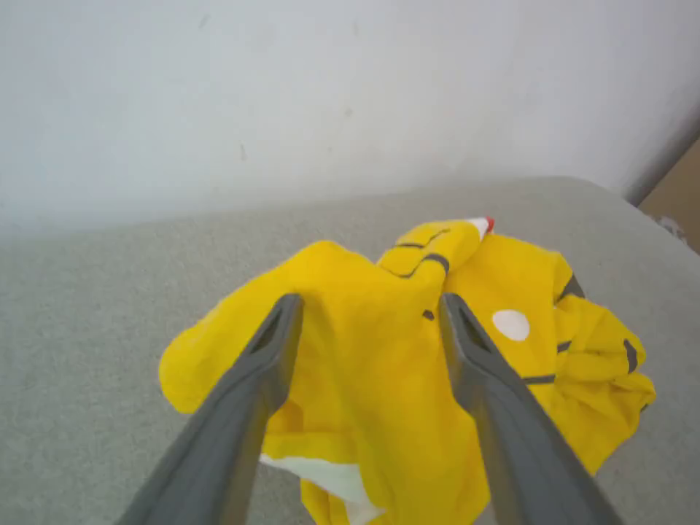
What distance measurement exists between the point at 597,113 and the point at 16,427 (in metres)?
0.85

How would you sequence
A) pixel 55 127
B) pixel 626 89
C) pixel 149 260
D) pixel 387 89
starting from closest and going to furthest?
1. pixel 149 260
2. pixel 55 127
3. pixel 387 89
4. pixel 626 89

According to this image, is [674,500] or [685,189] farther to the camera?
[685,189]

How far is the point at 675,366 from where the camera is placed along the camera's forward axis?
0.26 metres

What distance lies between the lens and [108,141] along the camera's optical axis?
371 mm

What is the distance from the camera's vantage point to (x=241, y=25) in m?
0.34

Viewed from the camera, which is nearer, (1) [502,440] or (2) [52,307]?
(1) [502,440]

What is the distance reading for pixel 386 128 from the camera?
490mm

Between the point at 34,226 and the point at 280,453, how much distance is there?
43.3 cm

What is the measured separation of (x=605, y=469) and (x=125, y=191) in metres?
0.50

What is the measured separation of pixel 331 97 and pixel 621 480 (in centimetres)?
43.7

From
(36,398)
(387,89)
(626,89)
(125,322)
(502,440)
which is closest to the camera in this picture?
(502,440)

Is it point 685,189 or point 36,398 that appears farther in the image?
point 685,189

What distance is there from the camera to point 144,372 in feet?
0.64

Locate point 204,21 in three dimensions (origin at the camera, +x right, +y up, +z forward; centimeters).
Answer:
(-13.0, 21.5, 32.3)

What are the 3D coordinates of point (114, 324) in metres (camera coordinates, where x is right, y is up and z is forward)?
(-0.132, -0.035, 0.214)

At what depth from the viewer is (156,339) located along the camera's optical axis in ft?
0.69

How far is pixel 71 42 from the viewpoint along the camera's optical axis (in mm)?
300

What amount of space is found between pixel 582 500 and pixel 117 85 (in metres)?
0.42

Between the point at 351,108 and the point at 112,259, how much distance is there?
31.5 cm

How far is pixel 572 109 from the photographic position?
605 millimetres

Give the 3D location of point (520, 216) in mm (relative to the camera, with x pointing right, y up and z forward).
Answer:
(185, 50, 377)

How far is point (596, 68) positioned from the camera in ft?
1.79
